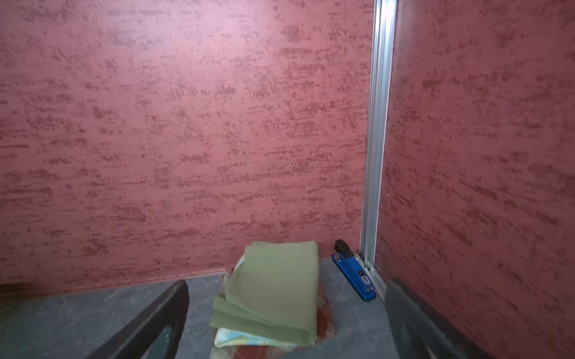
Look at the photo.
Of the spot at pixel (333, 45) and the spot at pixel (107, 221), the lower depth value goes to the spot at pixel (333, 45).
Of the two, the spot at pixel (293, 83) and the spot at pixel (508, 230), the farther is the spot at pixel (293, 83).
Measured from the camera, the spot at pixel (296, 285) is 42.3 centimeters away.
